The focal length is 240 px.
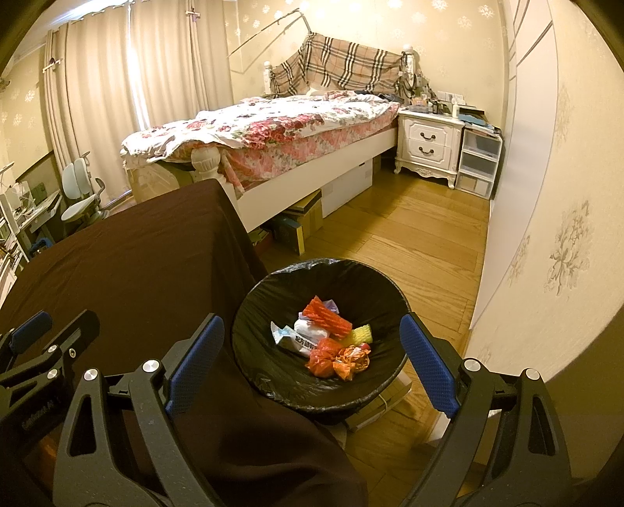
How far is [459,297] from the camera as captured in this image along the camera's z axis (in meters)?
0.863

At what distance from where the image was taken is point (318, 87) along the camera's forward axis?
210.1 cm

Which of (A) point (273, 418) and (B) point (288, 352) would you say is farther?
(B) point (288, 352)

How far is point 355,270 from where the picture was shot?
0.417 metres

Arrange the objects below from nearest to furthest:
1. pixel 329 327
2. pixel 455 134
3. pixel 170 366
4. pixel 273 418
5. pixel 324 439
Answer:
pixel 170 366 < pixel 273 418 < pixel 324 439 < pixel 329 327 < pixel 455 134

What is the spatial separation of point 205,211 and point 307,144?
2.490 ft

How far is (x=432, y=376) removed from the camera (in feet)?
0.229

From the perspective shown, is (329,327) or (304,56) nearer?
(329,327)

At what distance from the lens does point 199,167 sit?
0.635 metres

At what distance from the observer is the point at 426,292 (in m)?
0.914

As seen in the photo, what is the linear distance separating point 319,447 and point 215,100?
3524 mm

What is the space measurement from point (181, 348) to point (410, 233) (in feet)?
4.280

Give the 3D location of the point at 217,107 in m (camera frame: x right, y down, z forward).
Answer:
(-1.290, -1.964, 2.642)

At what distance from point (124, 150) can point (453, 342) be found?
8.540 ft

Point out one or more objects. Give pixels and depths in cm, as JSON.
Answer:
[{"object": "brown-clothed table", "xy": [129, 265], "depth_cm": 26.6}, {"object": "floral quilt", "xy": [273, 129], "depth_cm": 79.4}, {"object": "red ridged wrapper", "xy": [326, 316], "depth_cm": 39.1}, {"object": "black bag", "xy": [273, 371], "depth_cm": 31.0}, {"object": "white packet", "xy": [298, 335], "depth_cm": 37.5}, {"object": "white nightstand", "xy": [425, 144], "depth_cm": 157.1}]

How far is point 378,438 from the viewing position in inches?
20.35

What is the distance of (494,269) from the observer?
697 mm

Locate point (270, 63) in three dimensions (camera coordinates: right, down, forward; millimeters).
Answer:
(-549, -2433, 2360)
